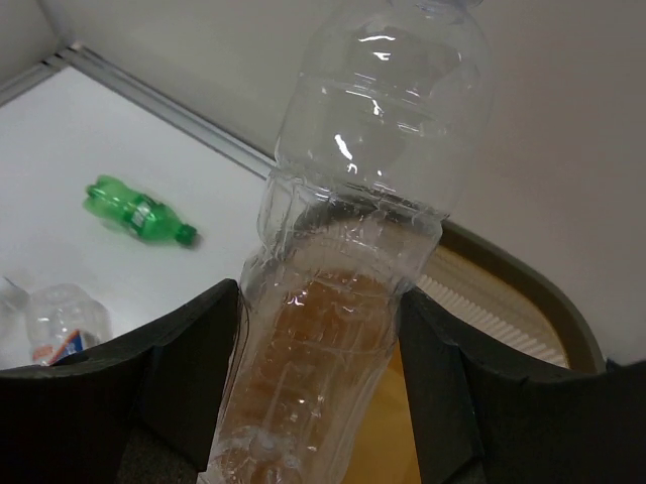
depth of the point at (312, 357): 15.3 cm.
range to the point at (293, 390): 15.2 cm.
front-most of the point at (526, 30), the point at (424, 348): The point at (424, 348).
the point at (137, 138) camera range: 69.1 cm.
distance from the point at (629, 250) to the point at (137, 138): 74.6 cm.
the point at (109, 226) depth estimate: 60.1 cm.
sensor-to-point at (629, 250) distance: 44.2 cm.
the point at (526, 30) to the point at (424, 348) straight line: 34.4 cm.
